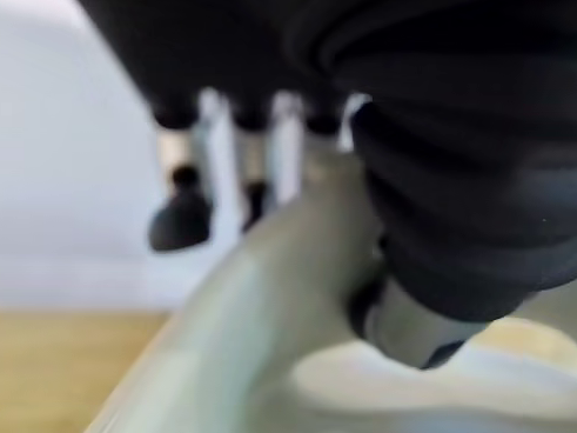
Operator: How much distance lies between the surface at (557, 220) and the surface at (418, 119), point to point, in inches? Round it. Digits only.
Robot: 1
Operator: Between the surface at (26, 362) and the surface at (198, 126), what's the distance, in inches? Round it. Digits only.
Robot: 6
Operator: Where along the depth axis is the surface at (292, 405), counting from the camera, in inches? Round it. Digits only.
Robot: 6
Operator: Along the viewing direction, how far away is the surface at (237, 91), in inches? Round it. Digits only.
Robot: 4
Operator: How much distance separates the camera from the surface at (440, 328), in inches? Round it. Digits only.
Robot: 4
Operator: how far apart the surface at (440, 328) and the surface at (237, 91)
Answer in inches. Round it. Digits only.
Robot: 3
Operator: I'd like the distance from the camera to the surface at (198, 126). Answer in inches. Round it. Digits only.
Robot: 5
